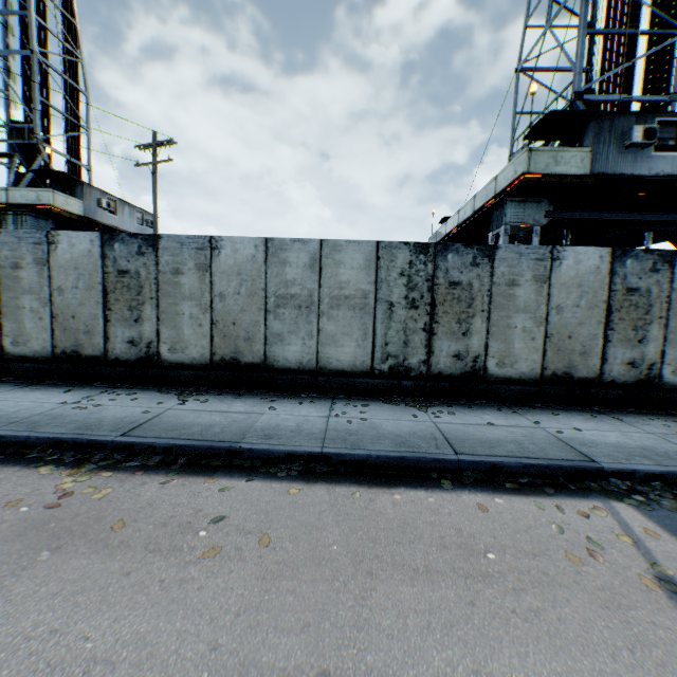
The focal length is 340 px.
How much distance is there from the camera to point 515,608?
250 centimetres

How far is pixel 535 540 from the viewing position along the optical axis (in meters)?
3.28

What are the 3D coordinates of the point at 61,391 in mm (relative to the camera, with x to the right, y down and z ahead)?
(-5771, 1115, 7062)

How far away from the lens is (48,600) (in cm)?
243

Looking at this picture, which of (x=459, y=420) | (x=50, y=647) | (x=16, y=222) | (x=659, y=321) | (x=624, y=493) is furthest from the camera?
(x=16, y=222)

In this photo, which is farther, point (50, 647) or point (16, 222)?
point (16, 222)

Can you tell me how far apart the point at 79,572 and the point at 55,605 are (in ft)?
0.98

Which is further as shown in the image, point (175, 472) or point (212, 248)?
point (212, 248)

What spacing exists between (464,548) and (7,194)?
2313cm

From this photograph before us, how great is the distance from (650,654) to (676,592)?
2.76ft

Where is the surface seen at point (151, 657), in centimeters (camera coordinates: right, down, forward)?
(-114, 194, 206)

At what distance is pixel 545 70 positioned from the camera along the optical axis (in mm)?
18688

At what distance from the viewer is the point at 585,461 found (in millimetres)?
4629

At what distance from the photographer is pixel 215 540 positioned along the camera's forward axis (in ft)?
10.2

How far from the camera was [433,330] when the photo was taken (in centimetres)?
740

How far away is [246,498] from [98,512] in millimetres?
1455

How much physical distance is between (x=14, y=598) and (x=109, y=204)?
2207 centimetres

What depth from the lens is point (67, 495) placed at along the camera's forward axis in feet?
12.2

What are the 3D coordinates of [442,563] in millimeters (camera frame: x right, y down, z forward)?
(901, 1944, 2928)

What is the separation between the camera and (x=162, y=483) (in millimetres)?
4023

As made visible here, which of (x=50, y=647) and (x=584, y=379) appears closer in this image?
(x=50, y=647)

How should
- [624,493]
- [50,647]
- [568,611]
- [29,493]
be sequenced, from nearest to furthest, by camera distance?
1. [50,647]
2. [568,611]
3. [29,493]
4. [624,493]

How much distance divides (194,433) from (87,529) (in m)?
1.97
